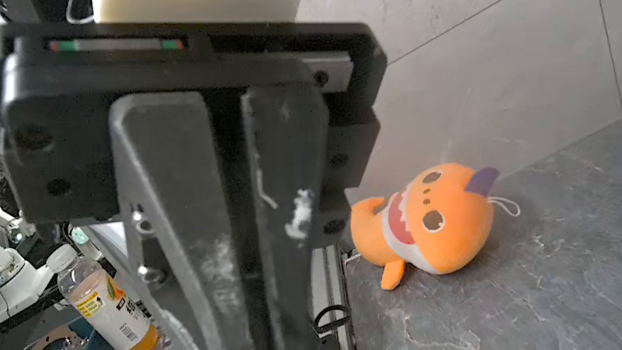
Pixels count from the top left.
Question: How wide is the orange plush toy, so I know how far to open the claw (mm)? Tell me briefly.
Answer: It's about 104 millimetres across.

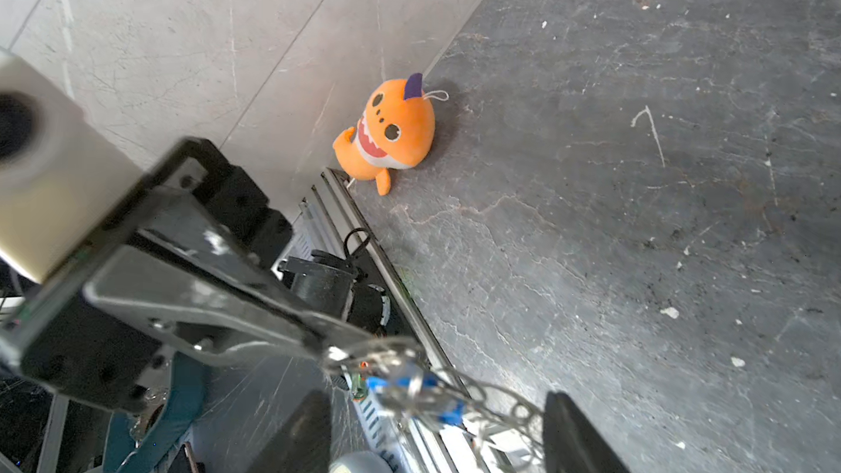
Question: How wide is the orange plush shark, so I know how far to open the claw (mm)? Tell me briefly.
Answer: It's about 104 millimetres across.

